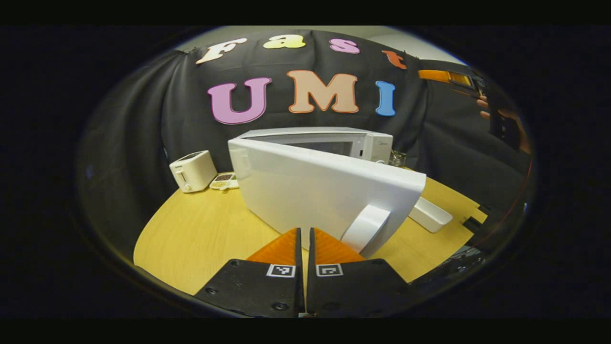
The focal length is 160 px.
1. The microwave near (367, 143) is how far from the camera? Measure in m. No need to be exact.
0.37 meters
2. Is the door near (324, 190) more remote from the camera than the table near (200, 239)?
No
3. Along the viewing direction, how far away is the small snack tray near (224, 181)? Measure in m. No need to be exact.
0.57 meters
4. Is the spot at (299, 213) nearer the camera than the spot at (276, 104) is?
Yes
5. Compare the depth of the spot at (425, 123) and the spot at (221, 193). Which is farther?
The spot at (425, 123)
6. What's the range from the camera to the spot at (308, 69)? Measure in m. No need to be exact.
0.54 meters
